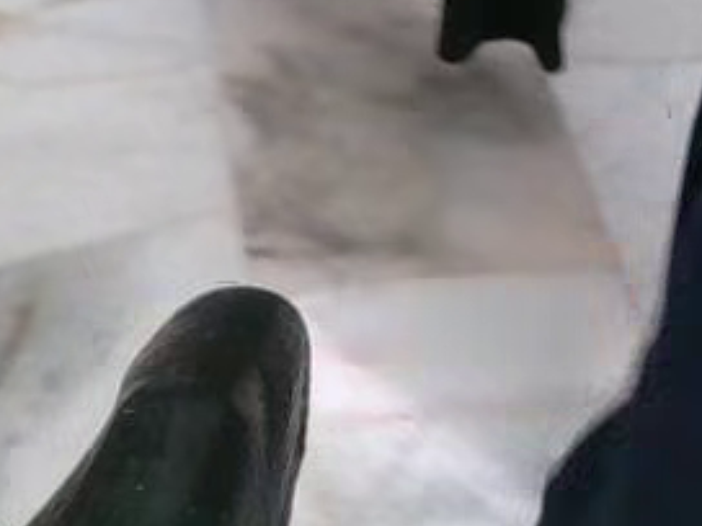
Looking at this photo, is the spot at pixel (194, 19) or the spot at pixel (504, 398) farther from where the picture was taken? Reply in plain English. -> The spot at pixel (194, 19) is more distant.
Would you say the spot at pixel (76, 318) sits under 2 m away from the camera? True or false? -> true
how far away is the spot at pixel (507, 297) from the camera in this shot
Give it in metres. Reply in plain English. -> It's roughly 0.882 m from the lens.
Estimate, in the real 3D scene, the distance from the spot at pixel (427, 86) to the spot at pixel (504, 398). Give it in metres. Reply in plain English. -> I'd say 0.328 m.
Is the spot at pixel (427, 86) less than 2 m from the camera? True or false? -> true
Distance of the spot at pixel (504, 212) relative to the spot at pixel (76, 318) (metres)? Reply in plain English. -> Straight line: 0.387 m.
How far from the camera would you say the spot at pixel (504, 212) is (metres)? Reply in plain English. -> I'd say 0.921 m.
